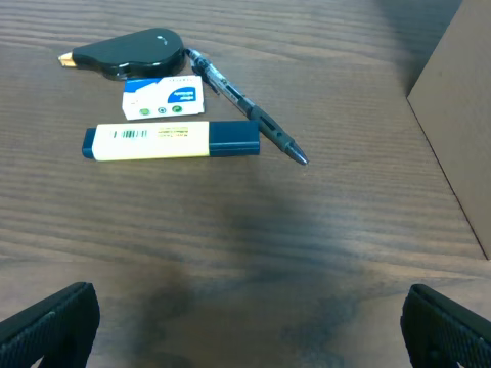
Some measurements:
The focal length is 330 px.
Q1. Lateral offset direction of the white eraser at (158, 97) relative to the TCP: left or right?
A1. That's left.

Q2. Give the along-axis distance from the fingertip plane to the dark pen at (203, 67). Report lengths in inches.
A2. That'd be 8.0 in.

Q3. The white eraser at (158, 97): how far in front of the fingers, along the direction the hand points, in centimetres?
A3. 16.5 cm from the fingertips.

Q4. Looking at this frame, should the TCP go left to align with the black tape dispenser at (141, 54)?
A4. yes

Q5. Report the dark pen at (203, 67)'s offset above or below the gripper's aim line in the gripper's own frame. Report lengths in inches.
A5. The up/down offset of the dark pen at (203, 67) from the tool axis, in the end effector's frame, is 1.6 in up.

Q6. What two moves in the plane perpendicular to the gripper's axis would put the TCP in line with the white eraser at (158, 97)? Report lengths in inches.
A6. Move the gripper 2.5 in to the left and 1.0 in up.

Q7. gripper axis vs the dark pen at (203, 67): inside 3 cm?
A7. no

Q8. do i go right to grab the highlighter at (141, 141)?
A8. no

